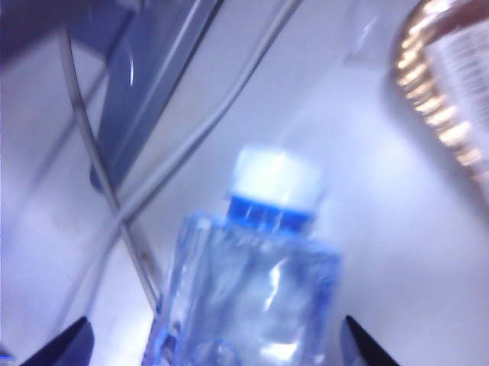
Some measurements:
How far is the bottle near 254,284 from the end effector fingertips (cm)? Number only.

3.2

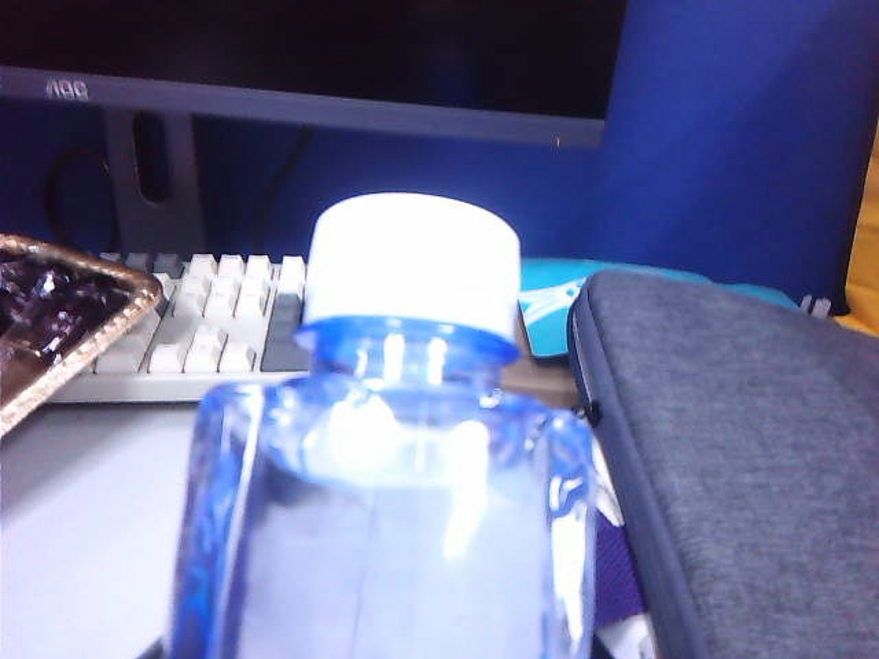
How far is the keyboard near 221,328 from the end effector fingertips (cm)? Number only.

34.5

